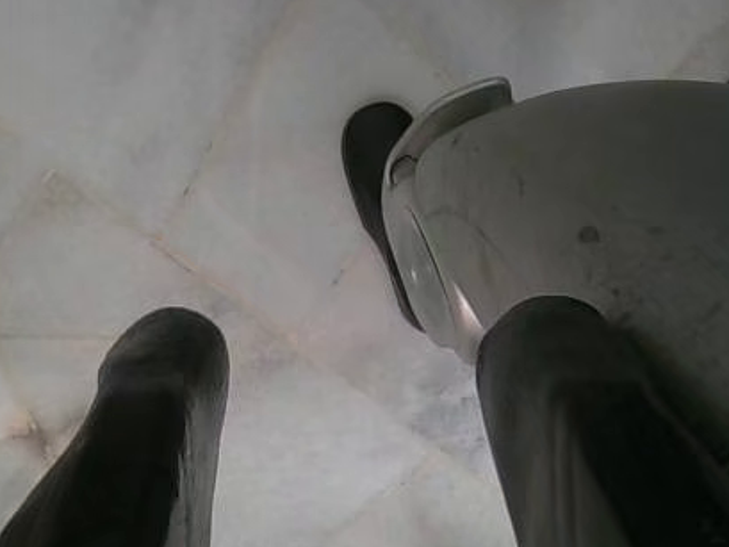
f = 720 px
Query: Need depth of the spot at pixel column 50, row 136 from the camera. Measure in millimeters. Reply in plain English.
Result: Looking through the camera, the spot at pixel column 50, row 136 is about 561 mm away.
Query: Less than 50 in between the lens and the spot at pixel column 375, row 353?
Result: yes
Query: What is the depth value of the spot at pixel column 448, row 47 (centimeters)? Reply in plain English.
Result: From the viewpoint of this photo, the spot at pixel column 448, row 47 is 56.4 cm away.
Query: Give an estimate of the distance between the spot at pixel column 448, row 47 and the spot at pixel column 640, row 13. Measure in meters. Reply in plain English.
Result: The spot at pixel column 448, row 47 and the spot at pixel column 640, row 13 are 0.145 m apart.
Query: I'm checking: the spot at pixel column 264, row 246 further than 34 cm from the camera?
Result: yes
